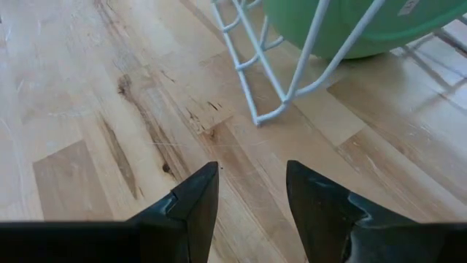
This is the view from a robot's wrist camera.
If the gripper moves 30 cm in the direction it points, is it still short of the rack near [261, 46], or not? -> No.
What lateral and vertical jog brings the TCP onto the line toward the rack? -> Right 2.2 cm and up 5.2 cm.
